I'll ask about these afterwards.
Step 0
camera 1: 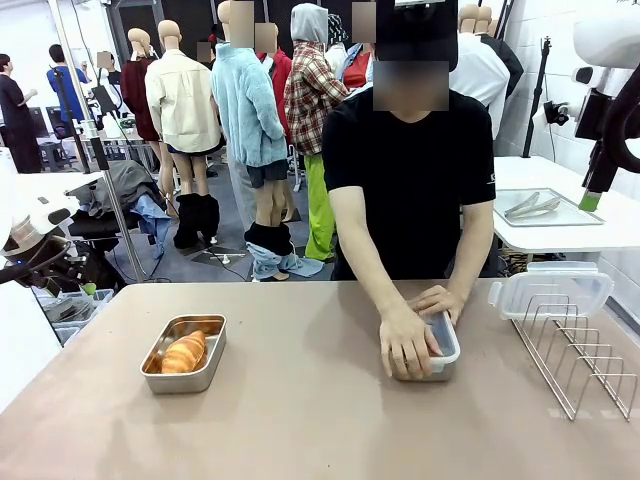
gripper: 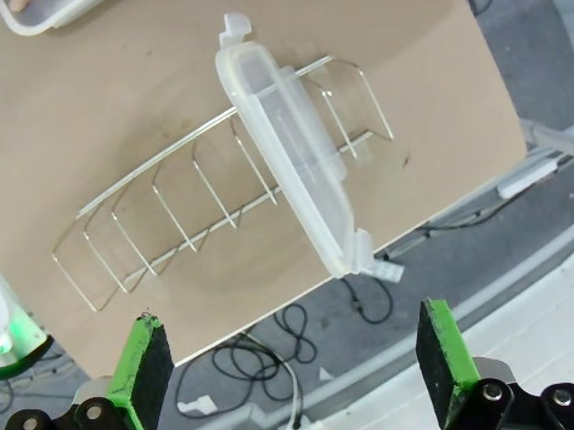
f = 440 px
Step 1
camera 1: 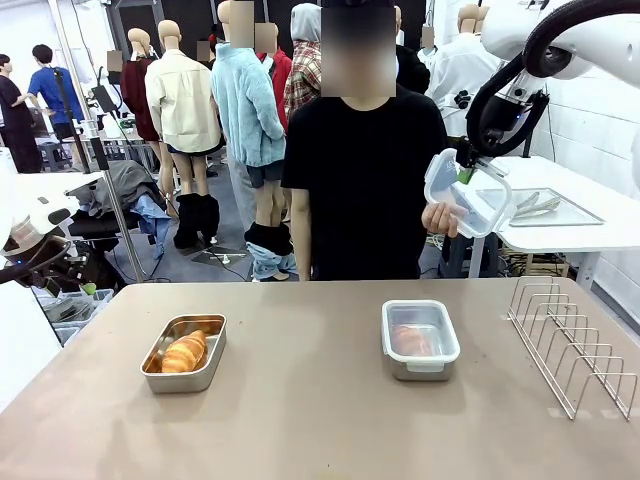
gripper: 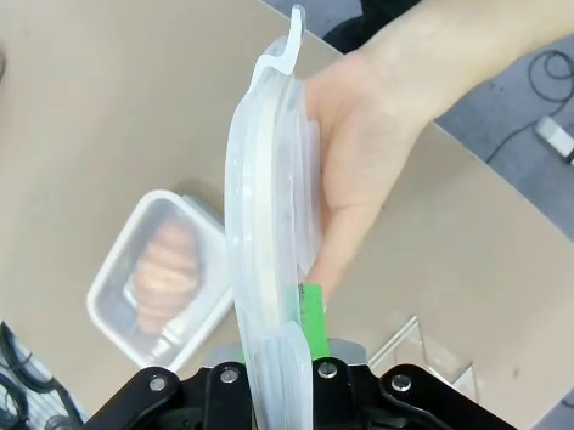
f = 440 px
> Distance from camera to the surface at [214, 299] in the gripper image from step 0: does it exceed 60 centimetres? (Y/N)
N
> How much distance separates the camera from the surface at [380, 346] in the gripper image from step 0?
153.1 centimetres
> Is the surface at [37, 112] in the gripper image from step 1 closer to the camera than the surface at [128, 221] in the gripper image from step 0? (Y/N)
N
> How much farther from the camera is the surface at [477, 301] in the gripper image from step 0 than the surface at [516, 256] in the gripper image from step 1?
111.8 centimetres
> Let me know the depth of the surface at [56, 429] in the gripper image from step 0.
8.9 centimetres
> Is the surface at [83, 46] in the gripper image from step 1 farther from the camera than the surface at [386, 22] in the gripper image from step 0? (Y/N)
Y
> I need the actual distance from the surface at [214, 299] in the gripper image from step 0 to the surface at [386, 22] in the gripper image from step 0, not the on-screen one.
33.2 centimetres
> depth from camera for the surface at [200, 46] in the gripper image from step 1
47.9 centimetres
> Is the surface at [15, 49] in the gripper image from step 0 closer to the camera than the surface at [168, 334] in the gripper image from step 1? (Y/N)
Y
